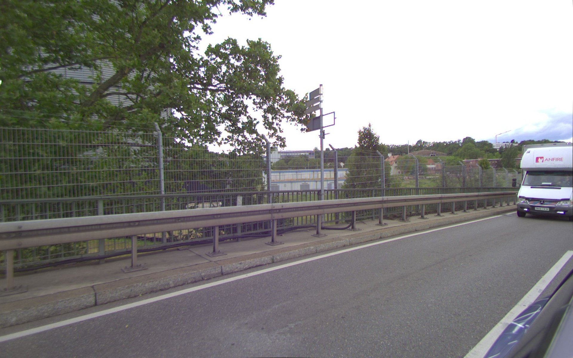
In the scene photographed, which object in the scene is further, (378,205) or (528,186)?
(528,186)

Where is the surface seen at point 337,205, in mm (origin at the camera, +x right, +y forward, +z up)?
(1470, 8026, -768)

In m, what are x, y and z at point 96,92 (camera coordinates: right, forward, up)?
(-4.63, 7.36, 2.00)

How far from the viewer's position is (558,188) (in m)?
11.8

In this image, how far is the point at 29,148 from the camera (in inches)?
204

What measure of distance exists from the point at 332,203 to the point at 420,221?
12.8ft

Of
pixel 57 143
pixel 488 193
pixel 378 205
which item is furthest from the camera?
pixel 488 193

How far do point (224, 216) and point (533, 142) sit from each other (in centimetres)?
1563

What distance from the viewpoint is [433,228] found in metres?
9.00

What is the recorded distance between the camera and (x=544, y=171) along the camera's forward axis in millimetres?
12814

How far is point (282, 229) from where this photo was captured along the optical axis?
3081cm

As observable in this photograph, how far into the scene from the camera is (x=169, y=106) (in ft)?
24.4

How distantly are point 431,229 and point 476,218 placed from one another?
4.10m

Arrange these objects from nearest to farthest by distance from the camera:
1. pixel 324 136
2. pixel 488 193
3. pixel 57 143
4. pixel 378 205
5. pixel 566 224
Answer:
pixel 57 143 < pixel 324 136 < pixel 378 205 < pixel 566 224 < pixel 488 193

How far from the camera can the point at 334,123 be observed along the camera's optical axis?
7.42 metres

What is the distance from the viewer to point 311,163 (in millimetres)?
7984

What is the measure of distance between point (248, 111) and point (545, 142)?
44.7ft

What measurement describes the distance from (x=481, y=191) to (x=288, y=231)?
1829cm

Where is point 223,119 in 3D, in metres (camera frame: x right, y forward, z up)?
(-2.25, 11.19, 2.04)

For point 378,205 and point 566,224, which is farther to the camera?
point 566,224

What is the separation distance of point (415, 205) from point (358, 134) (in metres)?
4.27

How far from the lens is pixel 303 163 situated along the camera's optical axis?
774cm

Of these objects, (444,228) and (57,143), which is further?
(444,228)
